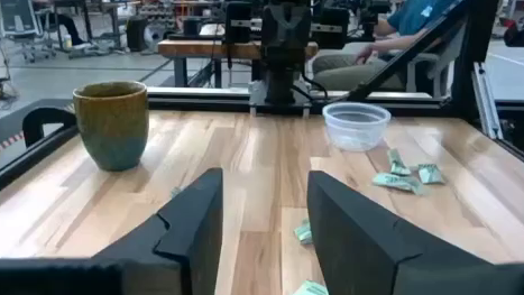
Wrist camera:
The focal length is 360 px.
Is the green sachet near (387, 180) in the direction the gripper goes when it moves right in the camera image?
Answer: Yes.
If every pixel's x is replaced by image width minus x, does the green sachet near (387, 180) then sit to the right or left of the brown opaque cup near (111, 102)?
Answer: Left.
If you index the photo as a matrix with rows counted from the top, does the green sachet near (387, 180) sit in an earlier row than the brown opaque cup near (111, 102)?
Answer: No.
